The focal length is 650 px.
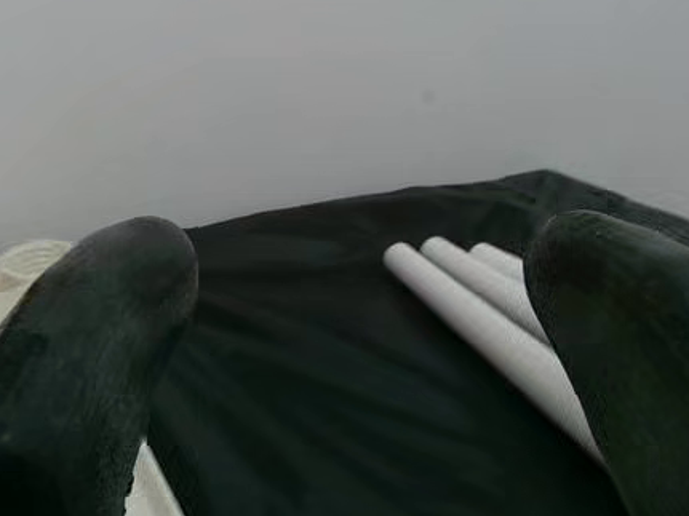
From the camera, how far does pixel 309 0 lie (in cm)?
56.8

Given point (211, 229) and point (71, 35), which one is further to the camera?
point (211, 229)

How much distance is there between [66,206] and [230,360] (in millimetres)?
202

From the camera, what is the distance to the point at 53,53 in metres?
0.456

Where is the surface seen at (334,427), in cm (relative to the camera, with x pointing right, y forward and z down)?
(-0.5, 37.8, 9.6)

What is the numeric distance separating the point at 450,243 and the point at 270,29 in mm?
251

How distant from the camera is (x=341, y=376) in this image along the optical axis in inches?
16.57

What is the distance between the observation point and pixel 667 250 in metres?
0.079

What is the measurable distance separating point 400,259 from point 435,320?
0.072m

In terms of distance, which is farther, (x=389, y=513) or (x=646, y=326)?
(x=389, y=513)

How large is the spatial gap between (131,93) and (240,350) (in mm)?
228

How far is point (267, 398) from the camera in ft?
1.295

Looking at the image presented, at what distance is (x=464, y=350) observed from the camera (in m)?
0.453

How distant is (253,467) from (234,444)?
0.064ft

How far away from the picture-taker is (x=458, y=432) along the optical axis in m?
0.385

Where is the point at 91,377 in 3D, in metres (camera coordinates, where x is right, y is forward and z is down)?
(-0.025, 0.065, 0.012)

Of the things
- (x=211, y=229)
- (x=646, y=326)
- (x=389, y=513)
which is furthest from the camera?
(x=211, y=229)

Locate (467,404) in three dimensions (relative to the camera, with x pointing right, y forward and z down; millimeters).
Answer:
(74, 406, 88)

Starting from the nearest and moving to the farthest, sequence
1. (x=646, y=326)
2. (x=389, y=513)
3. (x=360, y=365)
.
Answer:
(x=646, y=326) < (x=389, y=513) < (x=360, y=365)

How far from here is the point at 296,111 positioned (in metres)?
0.608

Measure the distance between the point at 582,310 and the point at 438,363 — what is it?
0.360 meters

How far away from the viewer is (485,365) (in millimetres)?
441

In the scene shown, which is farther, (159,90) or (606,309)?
(159,90)
